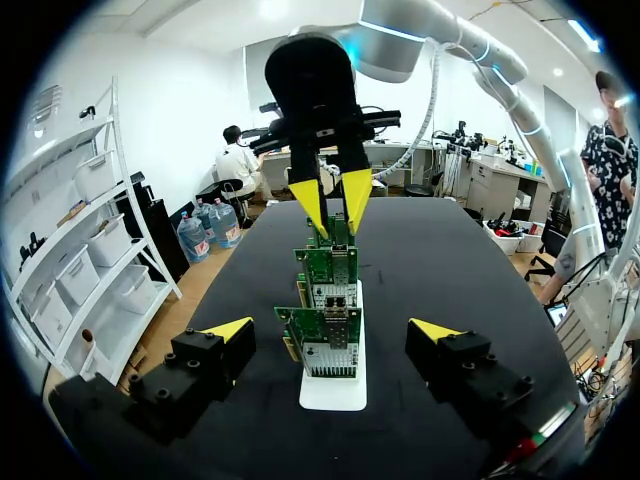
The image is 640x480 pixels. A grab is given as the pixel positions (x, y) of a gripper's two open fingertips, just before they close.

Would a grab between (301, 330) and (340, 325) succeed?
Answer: No

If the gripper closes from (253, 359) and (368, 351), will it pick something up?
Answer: No

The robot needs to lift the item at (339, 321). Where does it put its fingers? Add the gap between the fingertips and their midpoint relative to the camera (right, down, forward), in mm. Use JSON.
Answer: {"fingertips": [[271, 334], [370, 318]], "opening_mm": 83, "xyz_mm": [-7, 68, 160]}

